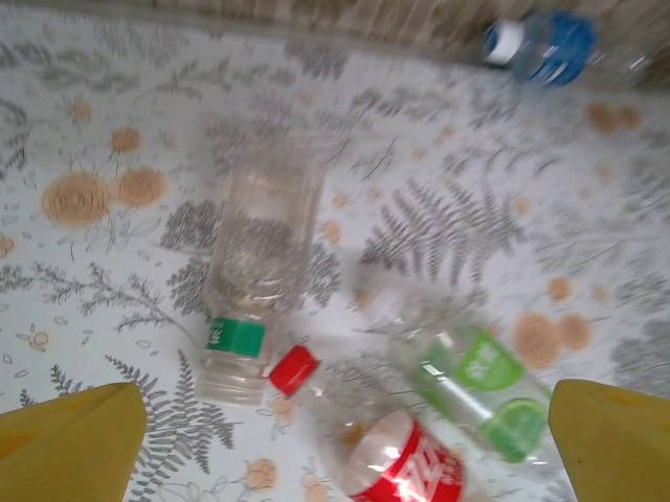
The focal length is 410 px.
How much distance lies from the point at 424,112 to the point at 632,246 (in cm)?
24.4

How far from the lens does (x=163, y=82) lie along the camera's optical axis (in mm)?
317

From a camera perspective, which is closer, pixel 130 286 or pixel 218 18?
pixel 130 286

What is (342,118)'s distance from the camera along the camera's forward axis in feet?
1.149

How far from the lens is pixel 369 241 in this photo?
1.065 feet

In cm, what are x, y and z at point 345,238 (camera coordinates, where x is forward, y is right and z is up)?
(32.0, 0.6, 1.0)

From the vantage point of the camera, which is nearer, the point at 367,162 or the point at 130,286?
the point at 130,286

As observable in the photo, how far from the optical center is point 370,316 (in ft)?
1.010

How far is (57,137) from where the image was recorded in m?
0.285

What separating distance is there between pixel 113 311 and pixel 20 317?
52 millimetres

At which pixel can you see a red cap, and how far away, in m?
(294, 370), 0.240 m

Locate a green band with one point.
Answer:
(237,337)

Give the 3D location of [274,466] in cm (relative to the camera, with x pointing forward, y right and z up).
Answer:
(26.4, -4.1, -14.0)

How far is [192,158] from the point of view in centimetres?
30.6

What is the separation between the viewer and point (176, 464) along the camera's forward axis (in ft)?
0.819

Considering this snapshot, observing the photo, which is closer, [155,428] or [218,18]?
[155,428]

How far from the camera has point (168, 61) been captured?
0.323 m

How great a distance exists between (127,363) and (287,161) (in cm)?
18.4

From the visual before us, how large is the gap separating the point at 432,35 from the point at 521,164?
0.159m
